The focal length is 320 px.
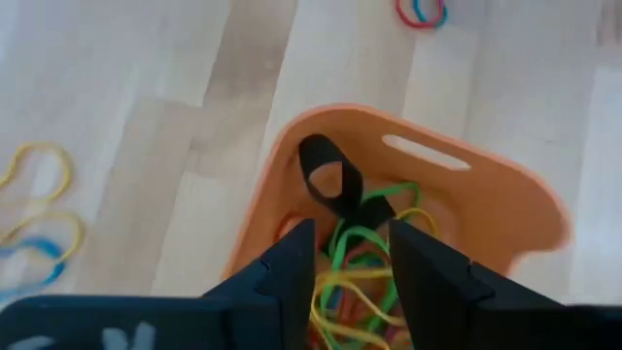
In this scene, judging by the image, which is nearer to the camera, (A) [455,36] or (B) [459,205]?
(B) [459,205]

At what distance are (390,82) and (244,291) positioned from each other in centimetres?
20.5

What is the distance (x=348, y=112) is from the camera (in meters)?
0.14

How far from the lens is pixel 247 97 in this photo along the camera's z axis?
222mm

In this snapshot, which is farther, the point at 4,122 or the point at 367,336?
the point at 4,122

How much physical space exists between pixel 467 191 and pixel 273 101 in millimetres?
139

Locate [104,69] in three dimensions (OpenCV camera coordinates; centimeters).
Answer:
(-14.7, -7.6, 21.8)

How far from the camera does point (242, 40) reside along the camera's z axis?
0.744 feet

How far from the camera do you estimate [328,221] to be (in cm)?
20.7

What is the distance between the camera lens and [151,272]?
204mm

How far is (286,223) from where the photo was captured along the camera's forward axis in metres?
0.21

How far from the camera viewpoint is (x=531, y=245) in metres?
0.16

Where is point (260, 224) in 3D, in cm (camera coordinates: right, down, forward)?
(-2.7, 2.3, 16.0)

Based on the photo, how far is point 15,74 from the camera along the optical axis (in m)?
0.21

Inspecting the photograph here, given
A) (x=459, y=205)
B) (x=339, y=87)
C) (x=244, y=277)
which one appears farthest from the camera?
(x=339, y=87)

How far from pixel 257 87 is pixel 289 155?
0.298 feet

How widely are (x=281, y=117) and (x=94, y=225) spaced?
143mm

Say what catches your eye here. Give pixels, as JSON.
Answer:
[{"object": "black band", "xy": [330, 180]}]
